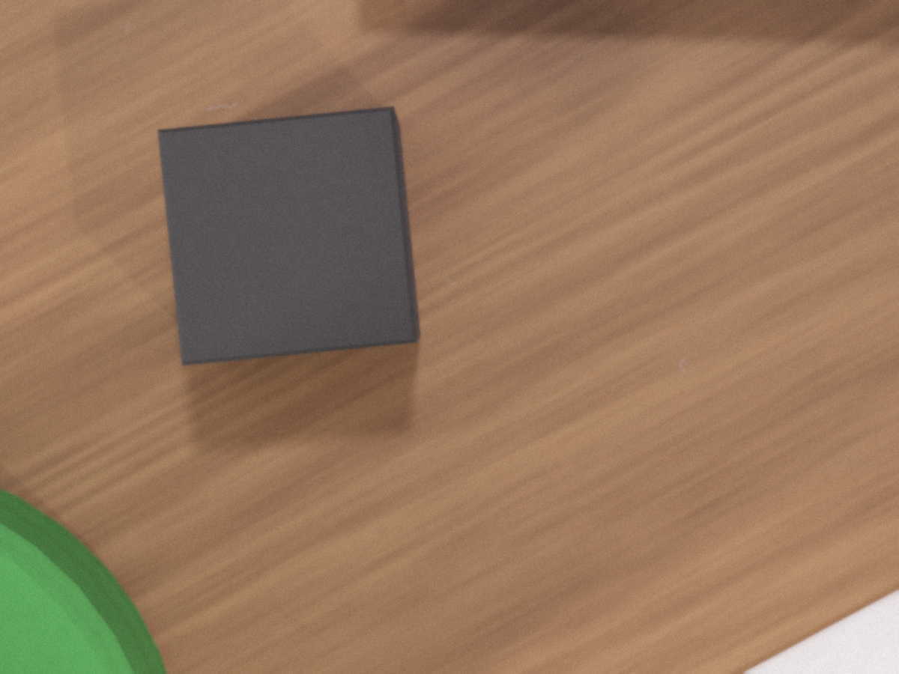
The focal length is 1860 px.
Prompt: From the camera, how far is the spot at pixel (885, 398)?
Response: 387 mm.

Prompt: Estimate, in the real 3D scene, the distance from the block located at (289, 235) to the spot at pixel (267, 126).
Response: 20 mm.

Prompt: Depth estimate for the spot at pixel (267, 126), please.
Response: 342 mm.

